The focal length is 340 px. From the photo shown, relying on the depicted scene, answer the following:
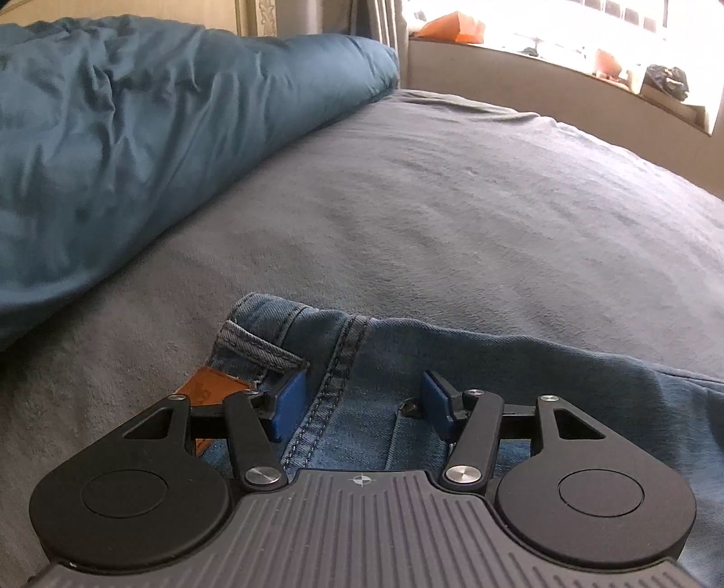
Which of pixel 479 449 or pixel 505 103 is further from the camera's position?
pixel 505 103

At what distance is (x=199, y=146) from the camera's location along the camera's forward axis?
0.27 metres

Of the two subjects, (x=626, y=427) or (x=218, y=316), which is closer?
(x=626, y=427)

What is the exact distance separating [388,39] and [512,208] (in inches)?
43.70

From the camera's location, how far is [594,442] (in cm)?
6.4

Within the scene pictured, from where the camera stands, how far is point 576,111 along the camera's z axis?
3.236 feet

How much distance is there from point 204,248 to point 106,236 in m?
0.09

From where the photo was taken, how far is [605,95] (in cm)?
88.5

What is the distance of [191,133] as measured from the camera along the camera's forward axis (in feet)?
0.86

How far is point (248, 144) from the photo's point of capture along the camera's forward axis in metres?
0.31

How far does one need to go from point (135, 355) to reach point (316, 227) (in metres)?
0.17

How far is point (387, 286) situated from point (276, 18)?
1167 mm

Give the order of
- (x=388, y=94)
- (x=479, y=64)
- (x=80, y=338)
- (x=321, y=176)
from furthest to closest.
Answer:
1. (x=479, y=64)
2. (x=388, y=94)
3. (x=321, y=176)
4. (x=80, y=338)

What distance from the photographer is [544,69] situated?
95.8cm

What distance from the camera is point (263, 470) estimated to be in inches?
2.47

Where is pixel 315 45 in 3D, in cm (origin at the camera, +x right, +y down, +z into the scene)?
(-8.0, -42.1, 44.7)

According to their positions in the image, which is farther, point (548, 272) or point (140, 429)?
point (548, 272)

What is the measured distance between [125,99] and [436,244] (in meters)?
0.33

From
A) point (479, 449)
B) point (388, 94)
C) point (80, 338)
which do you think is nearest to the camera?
point (479, 449)

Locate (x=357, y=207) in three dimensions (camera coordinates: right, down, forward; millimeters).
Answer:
(-6, -82, 298)

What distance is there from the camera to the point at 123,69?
234mm

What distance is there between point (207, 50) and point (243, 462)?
18.17 inches

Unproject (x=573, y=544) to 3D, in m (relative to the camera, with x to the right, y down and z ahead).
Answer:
(0.036, 0.042, 0.038)
